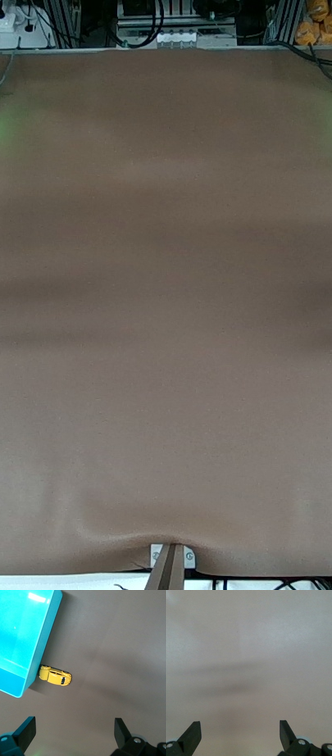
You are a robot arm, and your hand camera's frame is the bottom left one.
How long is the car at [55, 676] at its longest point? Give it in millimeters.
107 mm
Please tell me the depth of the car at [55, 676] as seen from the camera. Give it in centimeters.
42 cm
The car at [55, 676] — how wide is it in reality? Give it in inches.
2 in
